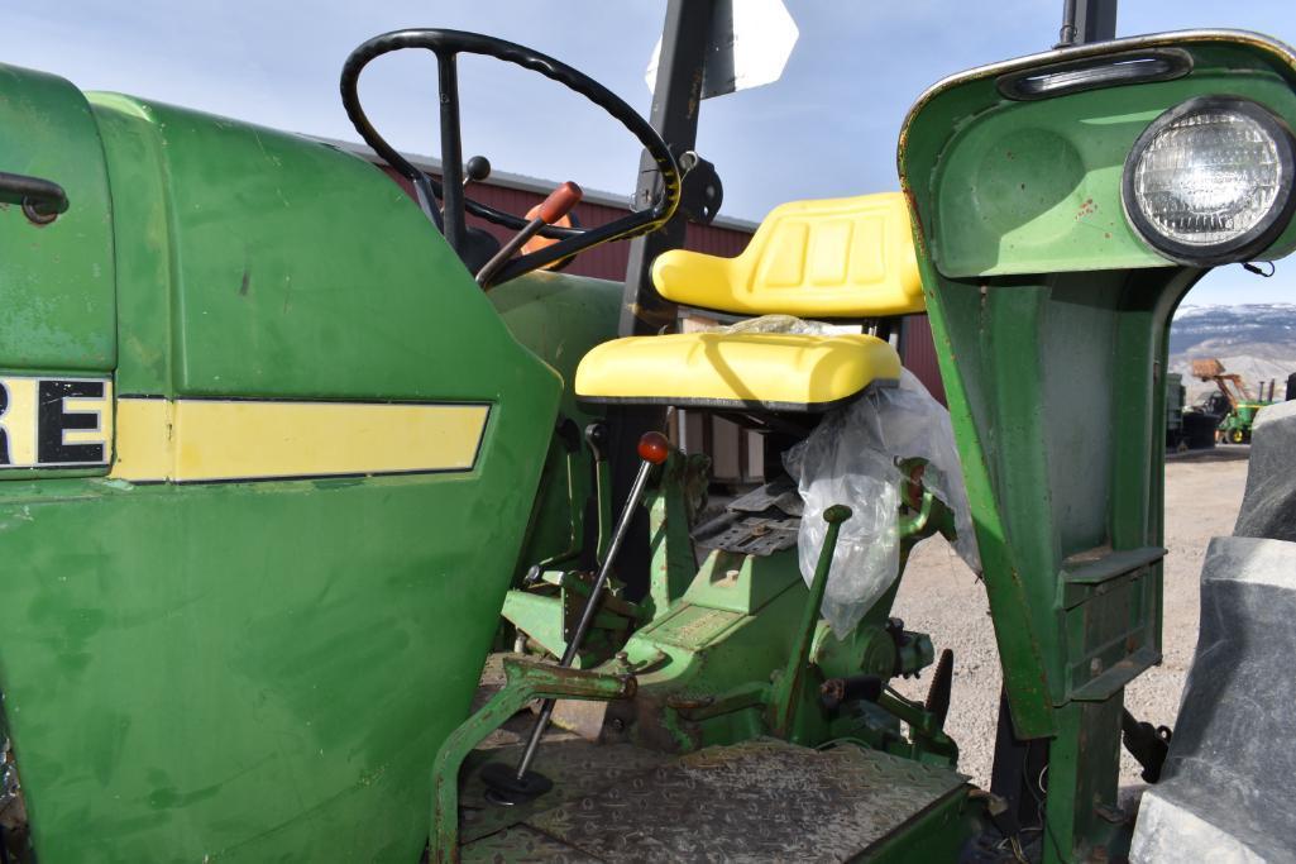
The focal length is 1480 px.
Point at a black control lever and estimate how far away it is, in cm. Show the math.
Pixel: (531, 227)
Edges: (477, 282), (578, 186)
Span in the image = √((578 - 477)² + (282 - 186)²) = 139 px
Real span ≈ 16.8 cm
Distance = focal length · real span / span in the image = 1480 · 16.8 / 139 = 178.9 cm
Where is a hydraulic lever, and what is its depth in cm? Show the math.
Pixel: (522, 772)
Edges: (507, 803), (663, 435)
Span in the image = √((663 - 507)² + (803 - 435)²) = 400 px
Real span ≈ 51.9 cm
Distance = focal length · real span / span in the image = 1480 · 51.9 / 400 = 192.0 cm
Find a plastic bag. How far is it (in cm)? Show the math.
Pixel: (874, 492)
Edges: (832, 629), (908, 370)
Span in the image = √((908 - 832)² + (629 - 370)²) = 270 px
Real span ≈ 40.6 cm
Distance = focal length · real span / span in the image = 1480 · 40.6 / 270 = 222.5 cm
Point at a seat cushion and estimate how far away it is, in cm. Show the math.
Pixel: (736, 371)
Edges: (575, 373), (899, 366)
Span in the image = √((899 - 575)² + (373 - 366)²) = 324 px
Real span ≈ 46.7 cm
Distance = focal length · real span / span in the image = 1480 · 46.7 / 324 = 213.3 cm
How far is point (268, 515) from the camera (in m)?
1.422
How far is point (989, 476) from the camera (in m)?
1.865
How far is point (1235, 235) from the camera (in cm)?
152.2
